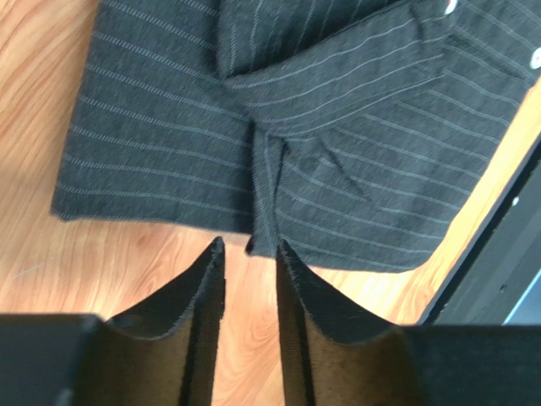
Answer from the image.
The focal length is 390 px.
**The gripper must shift which way to line up with the white button at (539,55), left or right?**
Right

**The gripper must shift which way to line up with the cloth at (296,107), left or right?**
Right

**What's the z-distance of the white button at (539,55) from the camera?**
22.5 centimeters

**How far is the cloth at (296,107) beyond where the jaws currently end, along the gripper axis?**
6.3 centimeters

